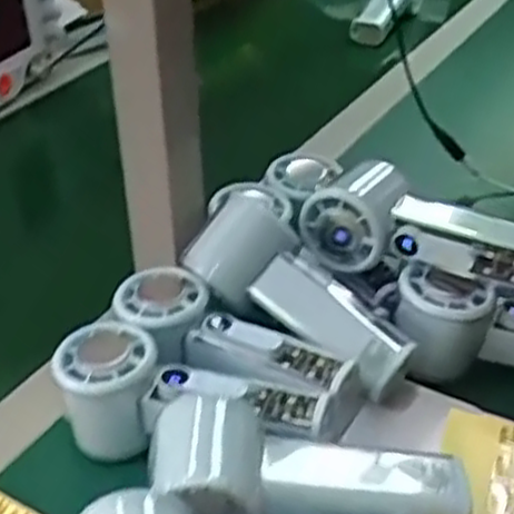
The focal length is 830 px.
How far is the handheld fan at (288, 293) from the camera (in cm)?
49.5
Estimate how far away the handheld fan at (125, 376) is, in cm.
45.7
